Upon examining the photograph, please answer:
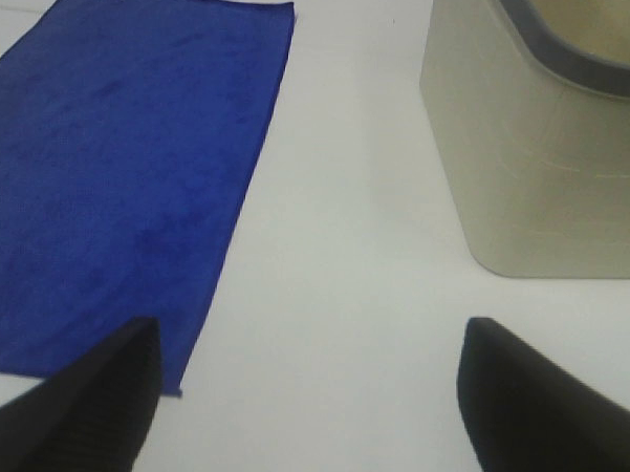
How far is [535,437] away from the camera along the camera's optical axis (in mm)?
93

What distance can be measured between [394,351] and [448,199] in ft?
0.382

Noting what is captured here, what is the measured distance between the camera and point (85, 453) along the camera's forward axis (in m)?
0.085

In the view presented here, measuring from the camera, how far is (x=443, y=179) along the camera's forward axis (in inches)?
13.75

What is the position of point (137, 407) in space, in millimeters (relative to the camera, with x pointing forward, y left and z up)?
(106, 35, -34)

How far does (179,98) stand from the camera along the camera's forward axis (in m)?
0.390

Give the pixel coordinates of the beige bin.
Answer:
[543,164]

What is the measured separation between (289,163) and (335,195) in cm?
4.3

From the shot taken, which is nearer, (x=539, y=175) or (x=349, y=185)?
(x=539, y=175)

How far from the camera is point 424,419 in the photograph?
0.248m

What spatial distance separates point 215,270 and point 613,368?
0.212 meters

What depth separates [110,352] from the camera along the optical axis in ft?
0.323

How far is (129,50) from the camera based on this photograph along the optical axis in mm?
429

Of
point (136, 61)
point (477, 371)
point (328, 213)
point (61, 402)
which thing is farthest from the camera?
point (136, 61)

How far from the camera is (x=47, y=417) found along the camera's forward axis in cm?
7.8

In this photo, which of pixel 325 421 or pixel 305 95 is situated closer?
pixel 325 421

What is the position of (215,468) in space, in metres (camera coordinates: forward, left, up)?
(0.231, 0.043, -0.100)

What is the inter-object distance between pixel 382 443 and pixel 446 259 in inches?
4.48
